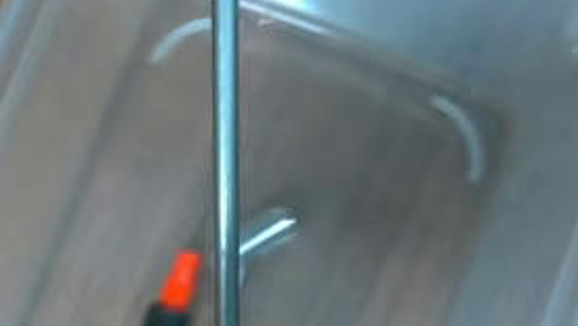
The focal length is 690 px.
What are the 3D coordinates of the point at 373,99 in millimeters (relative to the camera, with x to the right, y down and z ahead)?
(35, -26, 294)

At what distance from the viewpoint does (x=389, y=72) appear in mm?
296

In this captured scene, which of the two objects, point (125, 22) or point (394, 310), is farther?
point (125, 22)

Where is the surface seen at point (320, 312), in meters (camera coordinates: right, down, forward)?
(0.013, 0.062, 0.278)

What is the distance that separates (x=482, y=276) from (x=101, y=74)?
18.1 cm

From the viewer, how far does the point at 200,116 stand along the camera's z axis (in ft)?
0.960

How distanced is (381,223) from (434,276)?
3.0cm

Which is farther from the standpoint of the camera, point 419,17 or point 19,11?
point 419,17

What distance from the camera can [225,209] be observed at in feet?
0.289

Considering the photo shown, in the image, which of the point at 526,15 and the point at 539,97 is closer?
the point at 526,15

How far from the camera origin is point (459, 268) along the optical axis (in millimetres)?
282

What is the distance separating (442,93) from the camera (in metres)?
0.294

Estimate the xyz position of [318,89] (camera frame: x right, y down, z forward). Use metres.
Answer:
(0.012, -0.030, 0.294)

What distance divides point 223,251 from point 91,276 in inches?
8.22

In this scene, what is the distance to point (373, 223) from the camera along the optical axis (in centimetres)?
28.5

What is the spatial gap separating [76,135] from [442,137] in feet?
0.508

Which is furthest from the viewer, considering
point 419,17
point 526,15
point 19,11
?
point 419,17

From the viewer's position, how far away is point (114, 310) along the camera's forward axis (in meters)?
0.278

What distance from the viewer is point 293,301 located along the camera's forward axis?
0.279 metres

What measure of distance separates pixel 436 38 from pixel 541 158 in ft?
0.215

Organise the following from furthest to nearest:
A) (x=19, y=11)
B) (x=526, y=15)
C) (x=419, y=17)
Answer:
(x=419, y=17), (x=526, y=15), (x=19, y=11)

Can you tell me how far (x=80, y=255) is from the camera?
282mm

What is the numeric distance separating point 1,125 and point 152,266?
3.47 inches
